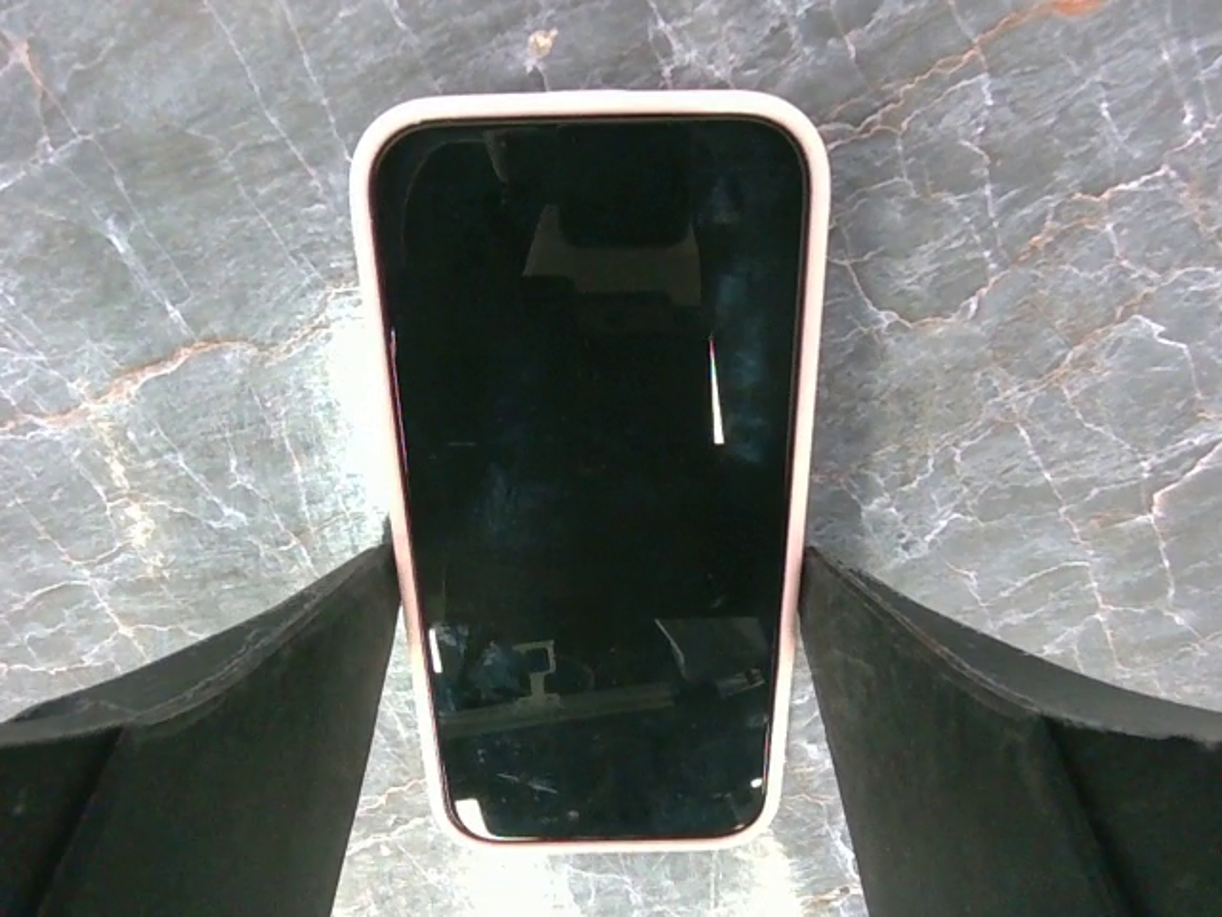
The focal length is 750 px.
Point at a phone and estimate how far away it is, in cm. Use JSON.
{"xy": [592, 266], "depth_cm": 12.2}
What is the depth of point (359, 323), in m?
0.135
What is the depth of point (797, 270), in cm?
12.3
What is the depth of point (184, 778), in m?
0.073
